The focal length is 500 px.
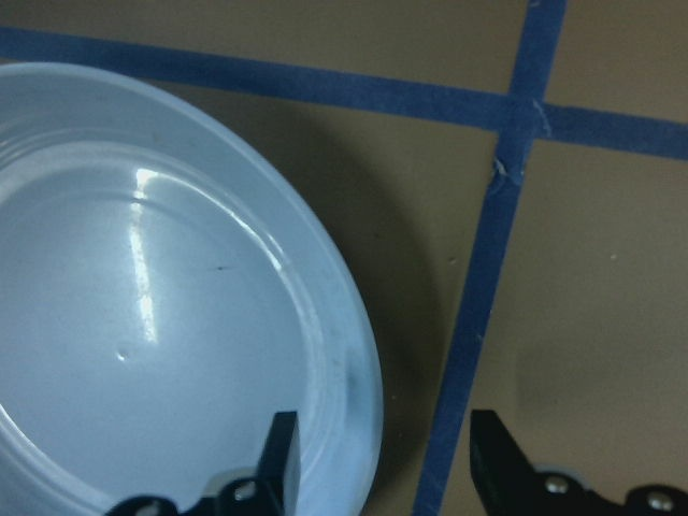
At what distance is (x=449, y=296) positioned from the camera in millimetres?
160

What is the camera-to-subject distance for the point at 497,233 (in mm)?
152

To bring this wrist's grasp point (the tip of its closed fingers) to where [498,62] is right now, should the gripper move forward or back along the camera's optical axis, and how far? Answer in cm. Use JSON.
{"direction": "back", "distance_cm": 2.1}

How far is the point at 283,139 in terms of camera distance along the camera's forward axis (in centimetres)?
15.6

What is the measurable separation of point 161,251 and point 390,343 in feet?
0.276

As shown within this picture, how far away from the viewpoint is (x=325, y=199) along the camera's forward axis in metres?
0.159

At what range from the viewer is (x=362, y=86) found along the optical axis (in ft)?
0.483

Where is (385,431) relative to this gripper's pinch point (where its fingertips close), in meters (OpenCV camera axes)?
(0.002, 0.004, 0.019)

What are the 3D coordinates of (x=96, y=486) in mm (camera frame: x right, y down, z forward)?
(-103, 94, 205)

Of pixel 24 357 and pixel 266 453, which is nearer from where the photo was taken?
pixel 266 453

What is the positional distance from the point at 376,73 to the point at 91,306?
13.0 cm

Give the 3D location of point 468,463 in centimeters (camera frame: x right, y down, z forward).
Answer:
(4.3, 7.2, 17.6)

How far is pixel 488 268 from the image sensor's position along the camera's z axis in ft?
0.509

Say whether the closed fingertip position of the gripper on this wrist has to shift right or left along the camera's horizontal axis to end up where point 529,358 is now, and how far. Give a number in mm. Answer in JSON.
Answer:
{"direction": "right", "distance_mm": 47}

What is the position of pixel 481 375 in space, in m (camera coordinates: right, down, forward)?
(0.045, 0.039, 0.165)

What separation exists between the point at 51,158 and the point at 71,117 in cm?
2.1

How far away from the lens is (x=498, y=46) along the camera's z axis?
0.452 feet

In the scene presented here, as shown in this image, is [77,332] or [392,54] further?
[77,332]

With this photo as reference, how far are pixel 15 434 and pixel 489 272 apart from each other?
198 mm

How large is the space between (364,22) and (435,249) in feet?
0.230

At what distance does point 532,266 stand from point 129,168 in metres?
0.132

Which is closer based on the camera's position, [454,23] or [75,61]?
[454,23]

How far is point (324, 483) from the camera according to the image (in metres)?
0.174

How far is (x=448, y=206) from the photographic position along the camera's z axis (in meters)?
0.152

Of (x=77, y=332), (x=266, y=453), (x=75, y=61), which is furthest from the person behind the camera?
(x=77, y=332)

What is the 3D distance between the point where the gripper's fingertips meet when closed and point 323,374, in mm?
28

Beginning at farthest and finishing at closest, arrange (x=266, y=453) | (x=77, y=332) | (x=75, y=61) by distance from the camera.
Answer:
(x=77, y=332)
(x=75, y=61)
(x=266, y=453)
